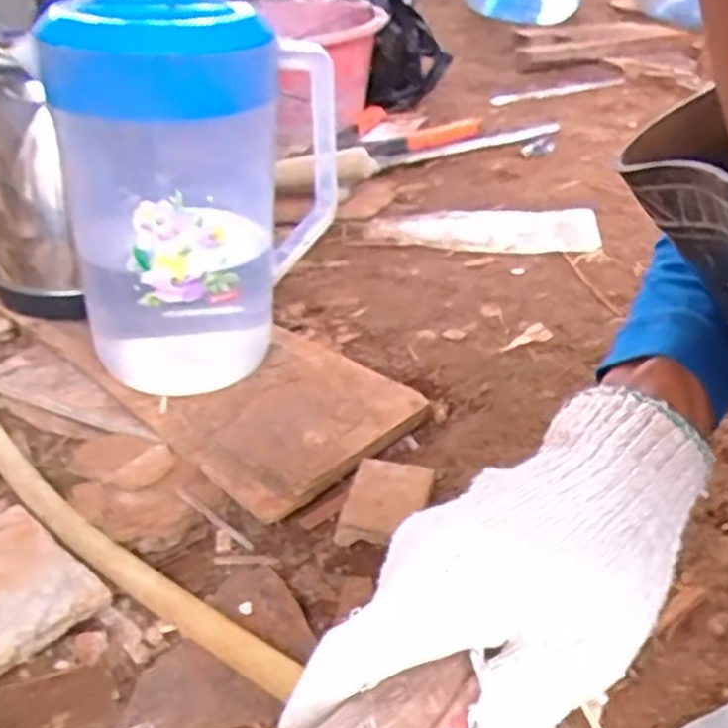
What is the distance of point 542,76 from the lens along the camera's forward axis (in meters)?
1.224

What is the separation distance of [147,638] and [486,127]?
2.811 feet

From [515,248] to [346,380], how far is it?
27.7 centimetres

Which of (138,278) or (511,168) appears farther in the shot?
(511,168)

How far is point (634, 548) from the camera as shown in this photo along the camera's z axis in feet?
0.861

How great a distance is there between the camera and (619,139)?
1.013 meters

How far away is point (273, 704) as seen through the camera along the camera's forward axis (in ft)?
1.316

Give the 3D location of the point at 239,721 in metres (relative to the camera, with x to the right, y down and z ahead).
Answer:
(-0.064, 0.183, 0.399)

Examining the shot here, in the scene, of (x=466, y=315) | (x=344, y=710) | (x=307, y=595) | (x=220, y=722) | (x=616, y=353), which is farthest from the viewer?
(x=466, y=315)

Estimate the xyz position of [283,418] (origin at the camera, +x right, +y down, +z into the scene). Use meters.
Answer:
(-0.059, 0.040, 0.569)

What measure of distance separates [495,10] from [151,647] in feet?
4.832

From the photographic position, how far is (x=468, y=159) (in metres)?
0.987

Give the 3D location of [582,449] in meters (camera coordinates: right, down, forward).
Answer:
(0.082, 0.032, 0.290)

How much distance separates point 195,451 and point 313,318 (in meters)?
0.212

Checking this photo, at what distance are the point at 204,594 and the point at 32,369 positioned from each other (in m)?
0.276

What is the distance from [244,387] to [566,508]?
374 millimetres

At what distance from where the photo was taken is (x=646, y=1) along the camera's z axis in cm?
158.7

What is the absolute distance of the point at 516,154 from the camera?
99.8 centimetres

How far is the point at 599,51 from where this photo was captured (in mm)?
1264

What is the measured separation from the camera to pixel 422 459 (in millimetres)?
552

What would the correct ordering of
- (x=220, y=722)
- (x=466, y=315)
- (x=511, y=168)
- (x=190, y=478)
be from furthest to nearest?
(x=511, y=168), (x=466, y=315), (x=190, y=478), (x=220, y=722)

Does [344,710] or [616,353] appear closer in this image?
[344,710]

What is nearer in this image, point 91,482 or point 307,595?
point 307,595
